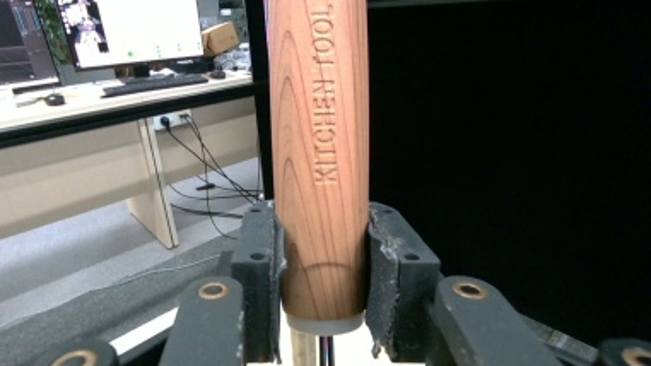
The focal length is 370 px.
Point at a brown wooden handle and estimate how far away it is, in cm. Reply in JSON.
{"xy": [316, 28], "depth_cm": 8.5}
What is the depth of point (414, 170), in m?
0.641
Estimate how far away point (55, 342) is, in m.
1.349
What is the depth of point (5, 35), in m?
1.555
